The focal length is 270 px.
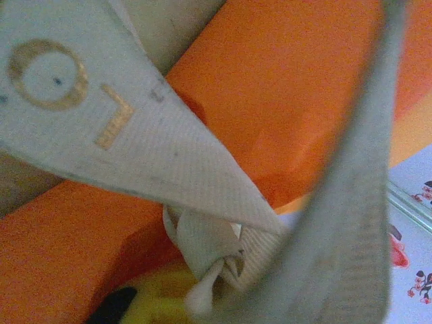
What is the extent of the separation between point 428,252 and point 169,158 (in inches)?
27.04

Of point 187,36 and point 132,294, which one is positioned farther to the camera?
point 187,36

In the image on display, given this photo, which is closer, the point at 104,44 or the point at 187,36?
the point at 104,44

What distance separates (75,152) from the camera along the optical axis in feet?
0.199

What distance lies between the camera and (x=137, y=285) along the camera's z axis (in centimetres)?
6.5

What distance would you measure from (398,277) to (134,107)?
670 millimetres

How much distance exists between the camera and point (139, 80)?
0.066 metres

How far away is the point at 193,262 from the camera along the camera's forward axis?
72 mm

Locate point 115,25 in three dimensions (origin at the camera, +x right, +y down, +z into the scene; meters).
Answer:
(-0.024, -0.032, 0.063)

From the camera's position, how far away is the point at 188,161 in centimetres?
7.2

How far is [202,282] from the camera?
0.213ft

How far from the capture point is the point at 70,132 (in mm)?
60

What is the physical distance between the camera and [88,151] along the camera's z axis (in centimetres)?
6.2

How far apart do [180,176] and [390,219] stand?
0.657 m

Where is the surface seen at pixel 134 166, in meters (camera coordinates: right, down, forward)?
(-0.020, 0.001, 0.066)
